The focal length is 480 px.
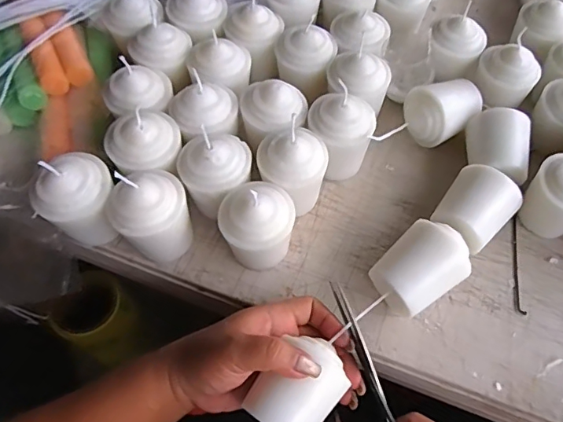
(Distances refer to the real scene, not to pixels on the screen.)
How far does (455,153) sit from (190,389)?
1.040ft

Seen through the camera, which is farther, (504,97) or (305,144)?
(504,97)

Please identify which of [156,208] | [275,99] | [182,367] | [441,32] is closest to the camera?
[182,367]

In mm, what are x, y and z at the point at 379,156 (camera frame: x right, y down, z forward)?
(97, -53, 460)

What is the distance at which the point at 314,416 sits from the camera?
0.311 metres

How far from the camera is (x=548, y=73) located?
454 millimetres

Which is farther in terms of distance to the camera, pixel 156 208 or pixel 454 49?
pixel 454 49

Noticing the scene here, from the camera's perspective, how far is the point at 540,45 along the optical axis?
1.522 ft

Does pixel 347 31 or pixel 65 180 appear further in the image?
pixel 347 31

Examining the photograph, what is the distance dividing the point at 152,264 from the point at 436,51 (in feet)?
1.079

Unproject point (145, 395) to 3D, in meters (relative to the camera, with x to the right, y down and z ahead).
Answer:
(-0.090, 0.124, 0.325)

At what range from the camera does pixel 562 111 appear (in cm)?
41.8

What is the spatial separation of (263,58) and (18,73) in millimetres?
224

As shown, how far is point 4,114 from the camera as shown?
1.509 feet

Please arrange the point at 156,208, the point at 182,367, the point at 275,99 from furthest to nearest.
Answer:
the point at 275,99, the point at 156,208, the point at 182,367

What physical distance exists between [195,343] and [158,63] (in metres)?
0.255

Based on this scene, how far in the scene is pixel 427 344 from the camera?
364 millimetres

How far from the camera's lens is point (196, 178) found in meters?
0.377

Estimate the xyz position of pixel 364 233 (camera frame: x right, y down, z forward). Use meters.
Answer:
(0.074, 0.020, 0.416)

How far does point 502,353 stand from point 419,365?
0.218ft

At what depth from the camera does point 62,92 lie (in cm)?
46.2

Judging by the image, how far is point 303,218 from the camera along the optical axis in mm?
424

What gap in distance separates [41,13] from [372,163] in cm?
35.8
